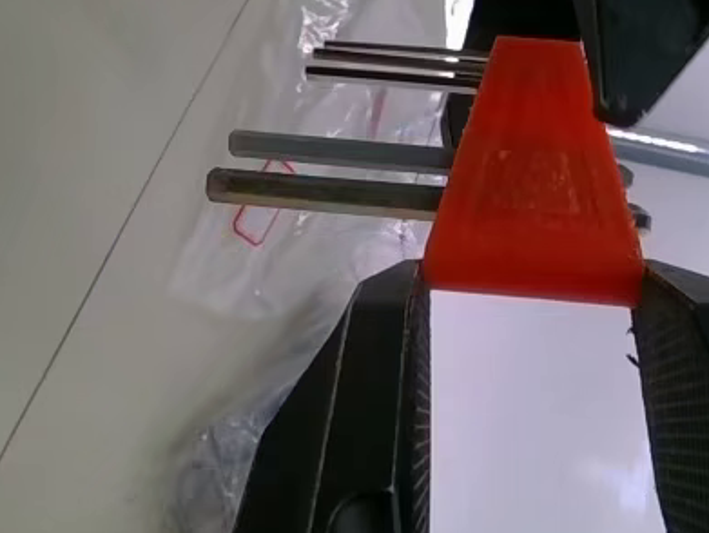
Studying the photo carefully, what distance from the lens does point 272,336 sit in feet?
1.678

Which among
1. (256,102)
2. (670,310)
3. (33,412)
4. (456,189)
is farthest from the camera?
(256,102)

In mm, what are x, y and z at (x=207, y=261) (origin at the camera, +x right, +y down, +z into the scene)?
(-81, -3, 417)

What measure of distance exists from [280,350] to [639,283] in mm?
437

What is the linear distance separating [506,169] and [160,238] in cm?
28.6

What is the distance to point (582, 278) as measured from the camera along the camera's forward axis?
0.306 feet

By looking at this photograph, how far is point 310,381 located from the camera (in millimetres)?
72

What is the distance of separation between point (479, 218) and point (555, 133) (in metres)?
0.023

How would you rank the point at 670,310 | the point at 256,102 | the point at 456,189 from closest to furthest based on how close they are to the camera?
1. the point at 670,310
2. the point at 456,189
3. the point at 256,102

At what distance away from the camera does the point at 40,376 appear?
29.9cm

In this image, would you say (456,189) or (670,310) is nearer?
(670,310)

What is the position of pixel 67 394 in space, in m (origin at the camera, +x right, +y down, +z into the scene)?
(-0.121, 0.054, 0.321)

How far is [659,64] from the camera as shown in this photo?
0.095m

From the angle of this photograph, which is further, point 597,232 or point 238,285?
point 238,285

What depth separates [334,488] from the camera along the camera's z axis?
63 millimetres

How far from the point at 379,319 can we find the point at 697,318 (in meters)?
0.033

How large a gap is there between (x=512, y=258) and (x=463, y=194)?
0.55 inches

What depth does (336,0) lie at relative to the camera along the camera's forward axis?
47.8 cm

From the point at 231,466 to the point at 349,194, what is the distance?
0.365m

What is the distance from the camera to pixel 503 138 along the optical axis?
0.370 feet

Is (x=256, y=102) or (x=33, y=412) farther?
(x=256, y=102)

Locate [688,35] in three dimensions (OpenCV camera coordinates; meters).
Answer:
(0.045, -0.031, 0.092)

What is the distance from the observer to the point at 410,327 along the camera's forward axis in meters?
0.079
